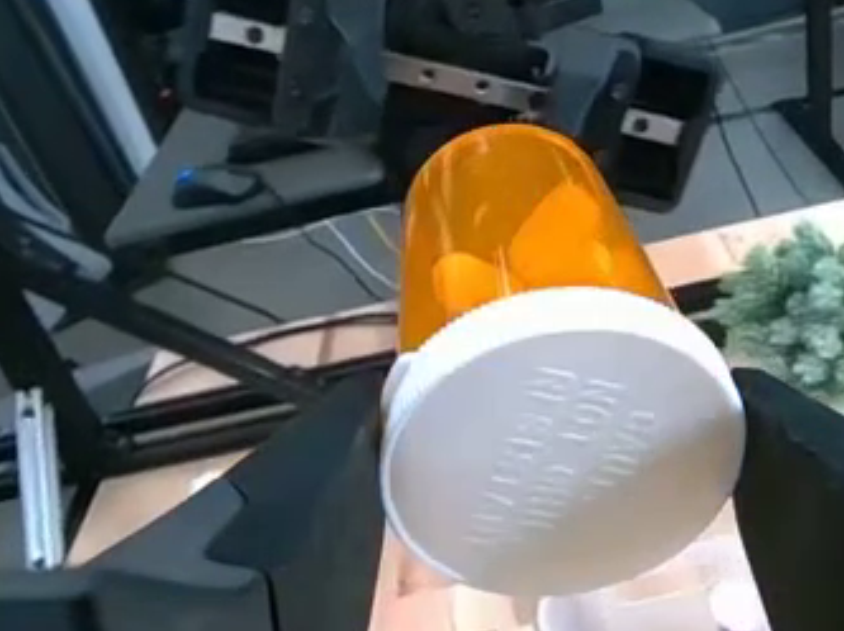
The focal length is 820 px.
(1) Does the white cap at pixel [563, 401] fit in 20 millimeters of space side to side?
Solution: nope
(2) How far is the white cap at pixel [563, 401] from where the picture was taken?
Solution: Approximately 90 millimeters.
